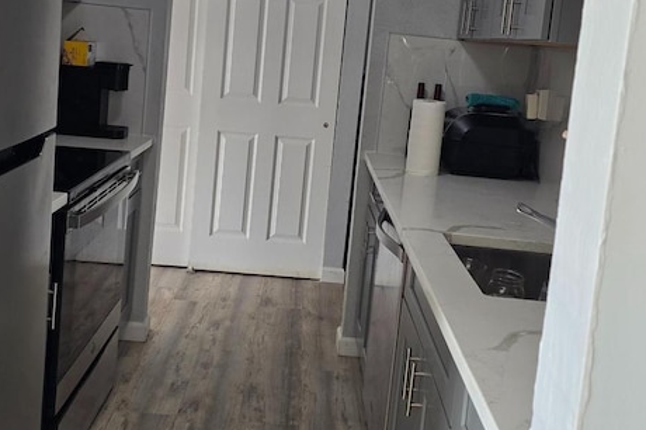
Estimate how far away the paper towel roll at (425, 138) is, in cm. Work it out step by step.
Opposite edges: (429, 98), (420, 177)
Real span ~ 30.8 cm
Apparent span = sqrt((429 - 420)**2 + (177 - 98)**2) = 80 px
Focal length ~ 850 px
Distance = focal length * real span / apparent span = 850 * 30.8 / 80 = 327.2 cm
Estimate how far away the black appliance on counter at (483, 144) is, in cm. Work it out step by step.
Opposite edges: (442, 144), (539, 144)
Real span ~ 38.6 cm
Apparent span = 539 - 442 = 97 px
Distance = focal length * real span / apparent span = 850 * 38.6 / 97 = 338.2 cm
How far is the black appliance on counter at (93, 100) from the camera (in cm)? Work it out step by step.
Opposite edges: (95, 61), (95, 137)
Real span ~ 29.6 cm
Apparent span = 137 - 61 = 76 px
Distance = focal length * real span / apparent span = 850 * 29.6 / 76 = 331.1 cm
